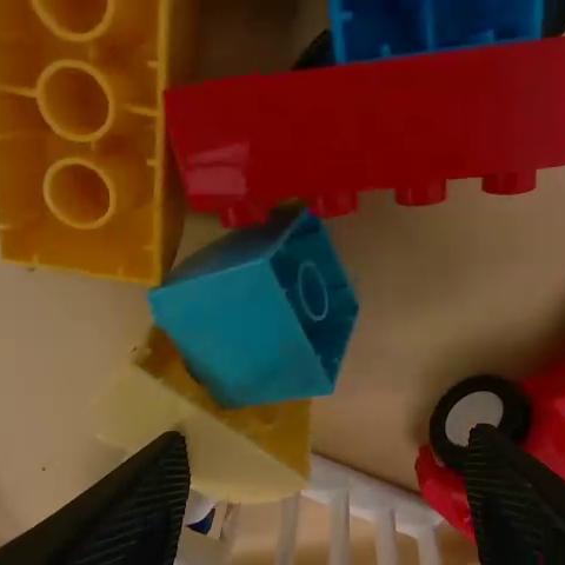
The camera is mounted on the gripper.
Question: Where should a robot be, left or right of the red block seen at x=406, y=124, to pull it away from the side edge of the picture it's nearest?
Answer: left

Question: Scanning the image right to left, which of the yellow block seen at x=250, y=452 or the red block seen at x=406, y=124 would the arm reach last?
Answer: the yellow block

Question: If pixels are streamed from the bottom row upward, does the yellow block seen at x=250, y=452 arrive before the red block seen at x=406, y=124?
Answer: yes

